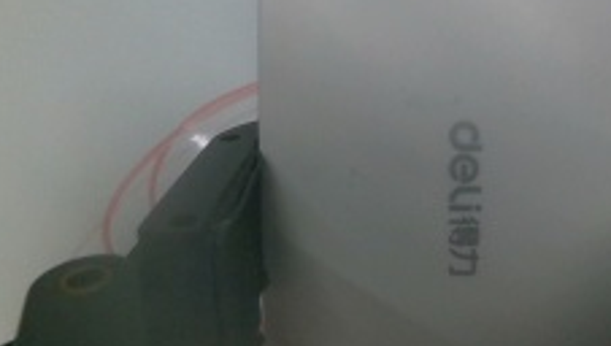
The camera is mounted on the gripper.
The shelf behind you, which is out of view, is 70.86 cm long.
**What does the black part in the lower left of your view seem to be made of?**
Probably hard plastic

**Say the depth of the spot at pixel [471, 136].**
About 7.9 cm

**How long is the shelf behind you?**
70.86 cm

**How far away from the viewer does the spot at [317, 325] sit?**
About 9.0 cm

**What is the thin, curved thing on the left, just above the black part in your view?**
A reddish wire or thin tube

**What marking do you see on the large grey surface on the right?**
"deli" and Chinese characters, printed sideways

